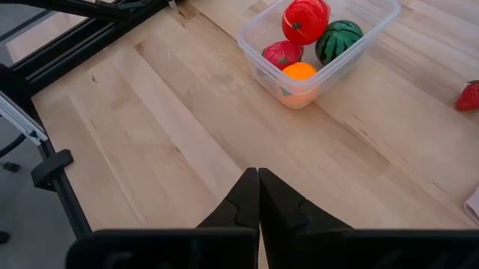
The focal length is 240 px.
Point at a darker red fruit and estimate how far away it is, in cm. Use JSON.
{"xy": [282, 54], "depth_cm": 31.9}
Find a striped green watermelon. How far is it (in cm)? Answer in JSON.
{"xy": [337, 39], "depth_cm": 30.1}
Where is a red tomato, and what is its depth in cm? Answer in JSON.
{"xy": [304, 21], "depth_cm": 29.6}
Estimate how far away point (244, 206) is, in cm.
6.9
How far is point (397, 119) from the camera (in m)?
0.308
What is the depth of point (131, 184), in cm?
32.9
